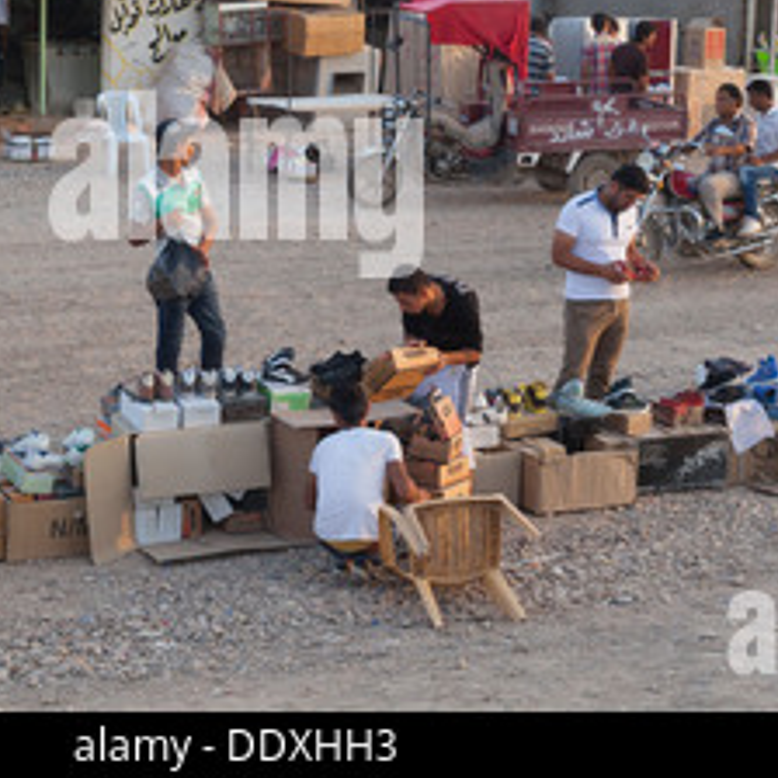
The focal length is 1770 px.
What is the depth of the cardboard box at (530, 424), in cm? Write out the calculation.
Endpoints: (500, 428), (559, 420)
Actual span ≈ 31.0 cm
Apparent span = √((559 − 500)² + (428 − 420)²) = 60 px
Distance from the camera = focal length × actual span ÷ apparent span = 1770 × 31.0 ÷ 60 = 914.5 cm
